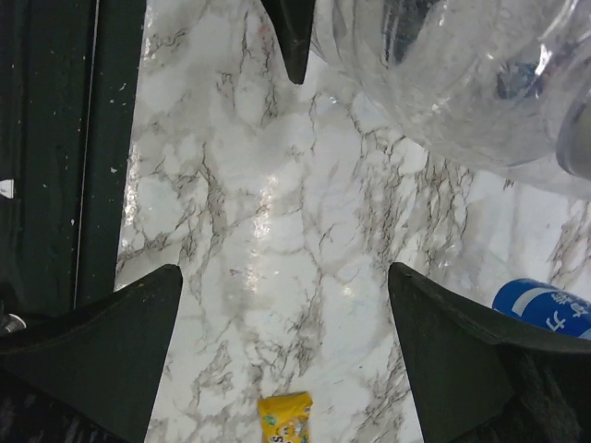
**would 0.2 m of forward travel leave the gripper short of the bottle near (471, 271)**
No

